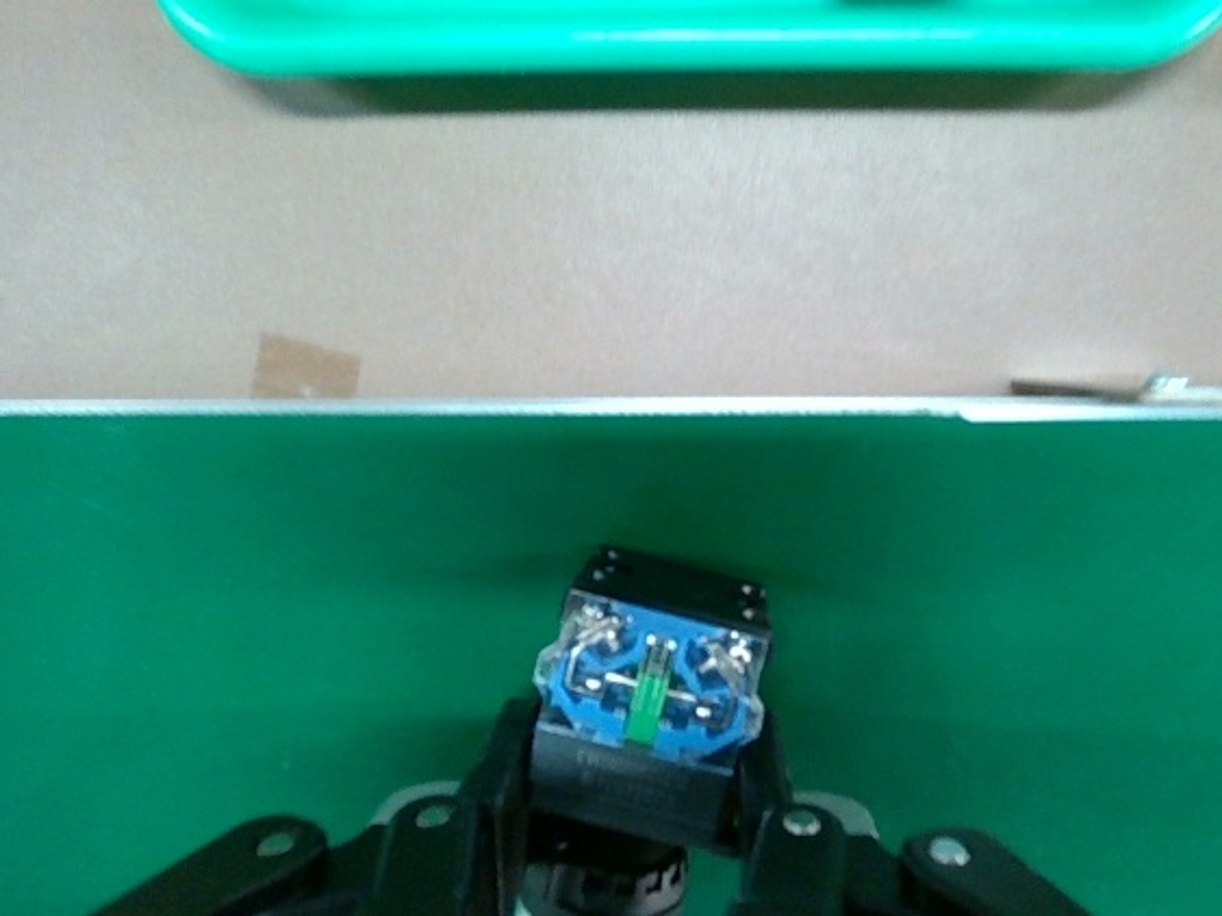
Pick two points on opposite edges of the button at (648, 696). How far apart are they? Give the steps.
Physical size ≈ 1.7 cm
Edges: (638, 747), (660, 639)
Size in pixels = √((660 − 638)² + (747 − 639)²) = 110 px
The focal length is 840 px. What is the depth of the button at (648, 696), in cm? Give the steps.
Distance from the camera = focal length × physical size ÷ size in pixels = 840 × 1.7 ÷ 110 = 13.0 cm
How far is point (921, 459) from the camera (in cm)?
15.2
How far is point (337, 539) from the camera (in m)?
0.16
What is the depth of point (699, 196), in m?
0.22
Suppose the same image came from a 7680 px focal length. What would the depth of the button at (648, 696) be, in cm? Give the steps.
Distance from the camera = focal length × physical size ÷ size in pixels = 7680 × 1.7 ÷ 110 = 118.7 cm
